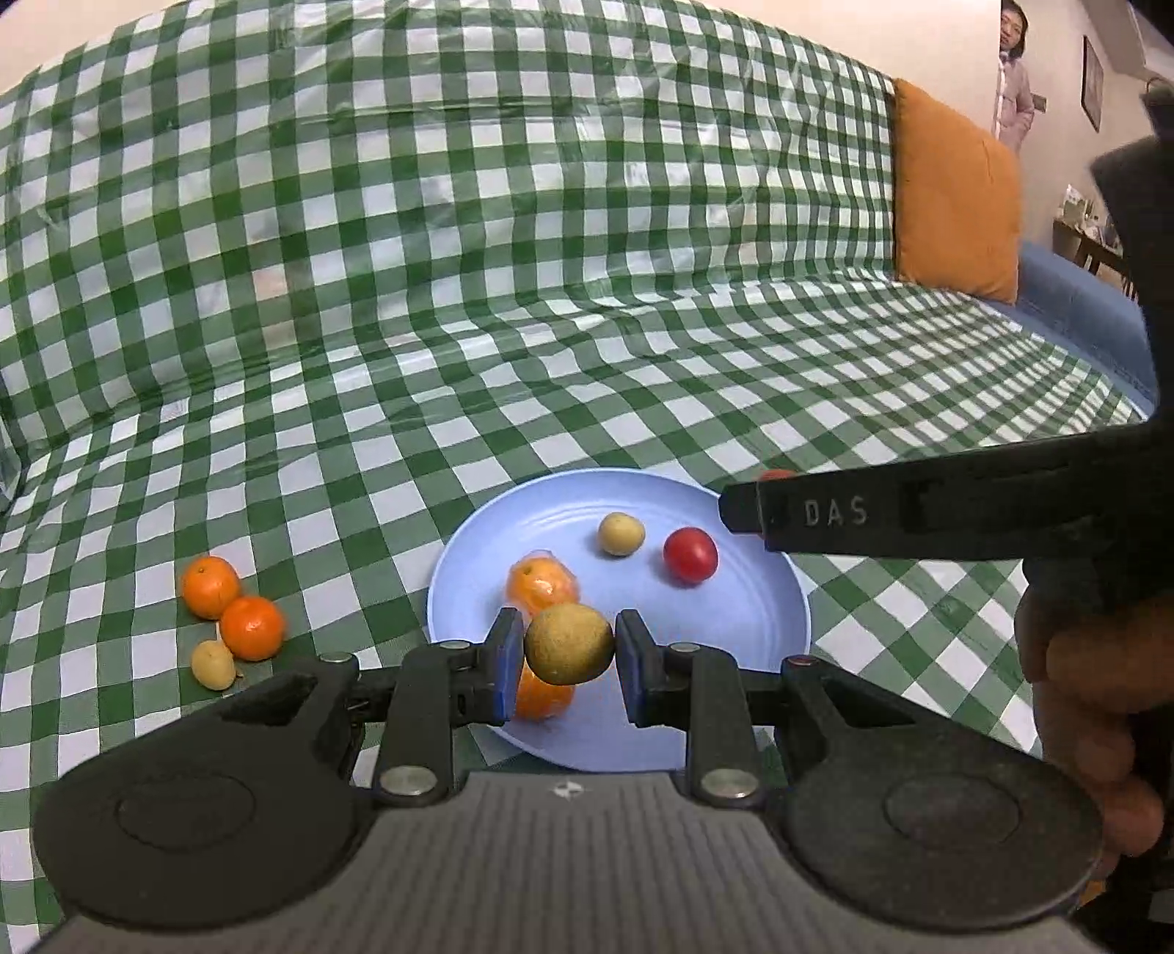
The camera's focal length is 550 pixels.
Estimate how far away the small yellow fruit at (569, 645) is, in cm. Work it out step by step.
Physical size ≈ 2.2 cm
Opposite edges: (569, 603), (569, 685)
Size in pixels = 685 - 603 = 82 px
Distance from the camera = focal length × physical size / size in pixels = 550 × 2.2 / 82 = 14.8 cm
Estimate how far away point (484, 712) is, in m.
0.100
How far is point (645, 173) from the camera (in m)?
0.578
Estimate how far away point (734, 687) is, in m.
0.086
